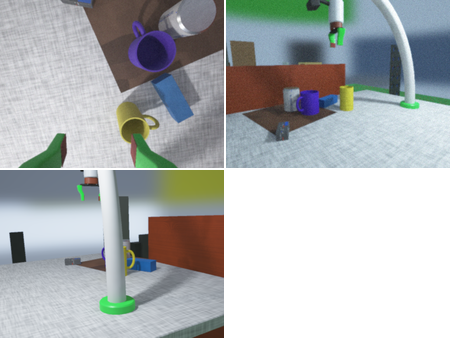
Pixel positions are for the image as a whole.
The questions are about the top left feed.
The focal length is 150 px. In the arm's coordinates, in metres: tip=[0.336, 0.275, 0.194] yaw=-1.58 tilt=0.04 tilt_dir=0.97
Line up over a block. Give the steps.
Block: at (172, 97)
Where the gripper would land: (102, 83)
Gap right in the image ≈ 0.181 m
Gap up in the image ≈ -0.025 m
Image right, in the arm's axes = (cos(yaw), sin(yaw)) = (cos(-1.58), sin(-1.58)) = (-0.009, -1.000)
Image up, in the arm's axes = (-sin(yaw), cos(yaw)) = (1.000, -0.009)
Move = gap right × image right + gap up × image up = 0.181 × (-0.009, -1.000) + (-0.025) × (1.000, -0.009) = (-0.027, -0.181) m
New position = tip + move = (0.336, 0.275) + (-0.027, -0.181) = (0.309, 0.094) m
Length of the move = √((-0.027)² + (-0.181)²) = 0.183 m
Lined up already (within 0.02 m)? 0.183 ≥ 0.02, so no
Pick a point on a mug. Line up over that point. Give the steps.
Mug: at (134, 124)
Where the gripper would land: (102, 83)
Gap right in the image ≈ 0.091 m
Gap up in the image ≈ -0.110 m
Image right, in the arm's axes = (cos(yaw), sin(yaw)) = (cos(-1.58), sin(-1.58)) = (-0.009, -1.000)
Image up, in the arm's axes = (-sin(yaw), cos(yaw)) = (1.000, -0.009)
Move = gap right × image right + gap up × image up = 0.091 × (-0.009, -1.000) + (-0.110) × (1.000, -0.009) = (-0.111, -0.090) m
New position = tip + move = (0.336, 0.275) + (-0.111, -0.090) = (0.225, 0.185) m
Length of the move = √((-0.111)² + (-0.090)²) = 0.143 m
Lined up already (within 0.02 m)? 0.143 ≥ 0.02, so no
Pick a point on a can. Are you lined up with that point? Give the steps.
Can: at (189, 16)
Where the gripper would land: (102, 83)
Gap right in the image ≈ 0.163 m
Gap up in the image ≈ 0.155 m
Image right, in the arm's axes = (cos(yaw), sin(yaw)) = (cos(-1.58), sin(-1.58)) = (-0.009, -1.000)
Image up, in the arm's axes = (-sin(yaw), cos(yaw)) = (1.000, -0.009)
Move = gap right × image right + gap up × image up = 0.163 × (-0.009, -1.000) + 0.155 × (1.000, -0.009) = (0.154, -0.164) m
New position = tip + move = (0.336, 0.275) + (0.154, -0.164) = (0.490, 0.111) m
Length of the move = √(0.154² + (-0.164)²) = 0.225 m
Lined up (within 0.02 m)? 0.225 ≥ 0.02, so no
